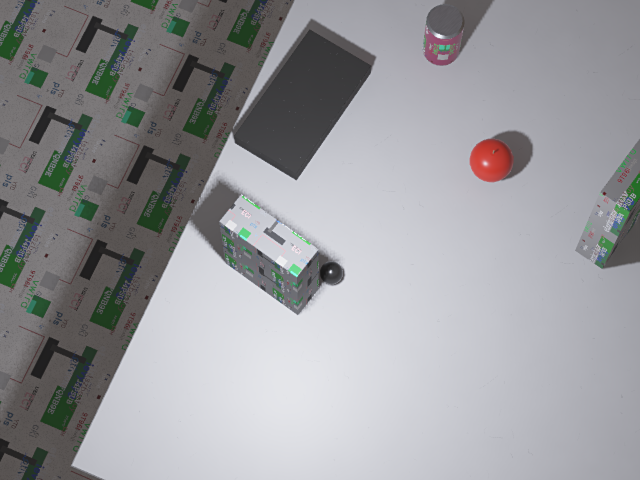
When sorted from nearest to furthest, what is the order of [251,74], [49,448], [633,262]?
[633,262]
[49,448]
[251,74]

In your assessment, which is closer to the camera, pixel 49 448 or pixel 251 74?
pixel 49 448

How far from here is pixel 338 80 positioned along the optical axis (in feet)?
10.701

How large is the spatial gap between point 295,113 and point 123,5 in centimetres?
114.1

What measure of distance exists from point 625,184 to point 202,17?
157.9 centimetres

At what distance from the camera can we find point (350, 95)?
128.08 inches

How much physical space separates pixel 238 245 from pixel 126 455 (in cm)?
40.0

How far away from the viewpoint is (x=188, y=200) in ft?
13.479

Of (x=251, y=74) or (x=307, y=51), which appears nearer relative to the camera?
(x=307, y=51)

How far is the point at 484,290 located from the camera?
317.7 cm

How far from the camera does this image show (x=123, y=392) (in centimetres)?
311.8

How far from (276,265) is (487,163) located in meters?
0.445

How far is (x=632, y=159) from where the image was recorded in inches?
115.72

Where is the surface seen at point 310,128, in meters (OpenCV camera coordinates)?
(-0.017, -0.194, 3.233)

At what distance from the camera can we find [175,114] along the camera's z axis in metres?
4.173

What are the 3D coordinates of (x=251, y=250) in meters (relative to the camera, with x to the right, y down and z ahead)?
(-0.111, 0.017, 3.001)

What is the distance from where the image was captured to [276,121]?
3.237m

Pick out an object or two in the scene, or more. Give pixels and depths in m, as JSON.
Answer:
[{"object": "ball", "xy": [331, 272], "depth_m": 3.145}]
